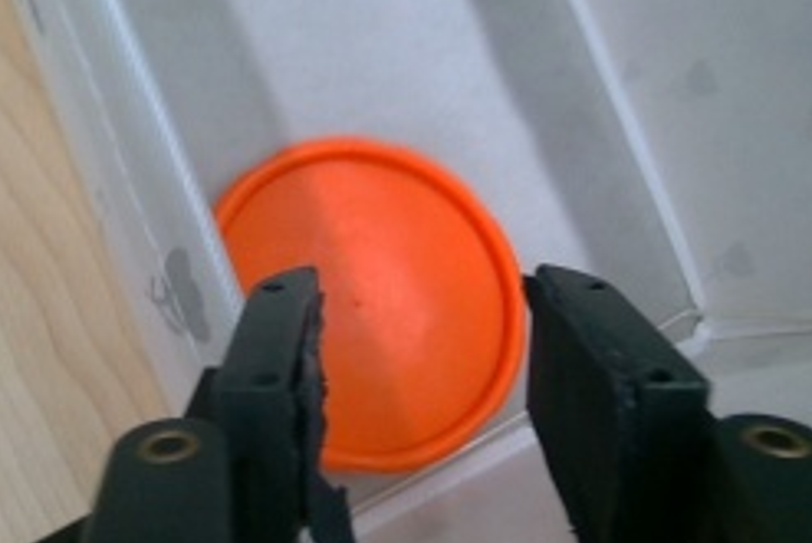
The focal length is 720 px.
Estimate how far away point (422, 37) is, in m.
0.36
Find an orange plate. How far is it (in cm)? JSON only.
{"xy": [350, 208], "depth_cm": 31.4}
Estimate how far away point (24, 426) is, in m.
0.28
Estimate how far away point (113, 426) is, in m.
0.29
